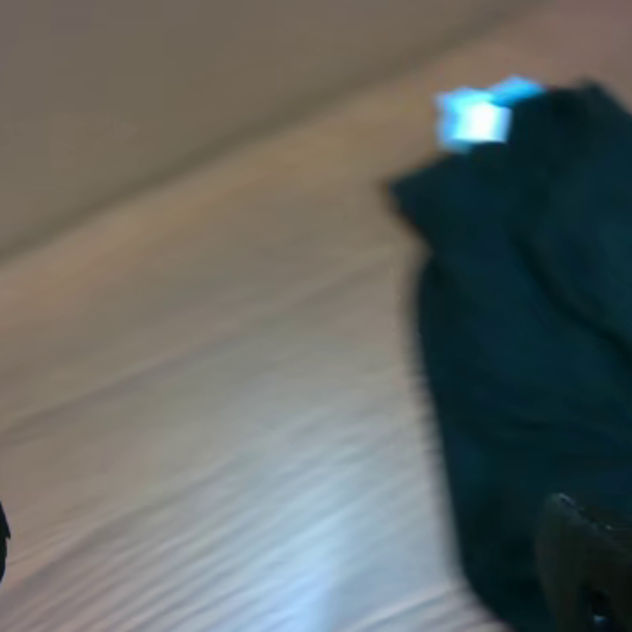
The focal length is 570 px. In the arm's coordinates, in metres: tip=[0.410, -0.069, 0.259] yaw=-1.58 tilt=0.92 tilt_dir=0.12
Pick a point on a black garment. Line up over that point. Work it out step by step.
Black garment: pixel (629, 297)
Where the gripper would land: (346, 585)
Offset right in the image: about 0.185 m
Offset up in the image: about 0.160 m
Image right, in the arm's axes = (cos(yaw), sin(yaw)) = (cos(-1.58), sin(-1.58)) = (-0.009, -1.000)
Image up, in the arm's axes = (-sin(yaw), cos(yaw)) = (1.000, -0.009)
Move = offset right * image right + offset up * image up = 0.185 * (-0.009, -1.000) + 0.160 * (1.000, -0.009) = (0.158, -0.186) m
Target = tip + move = (0.410, -0.069) + (0.158, -0.186) = (0.568, -0.255) m
Length of the move = sqrt(0.158^2 + (-0.186)^2) = 0.244 m
Lined up before the move (within 0.02 m)? 0.244 >= 0.02, so no
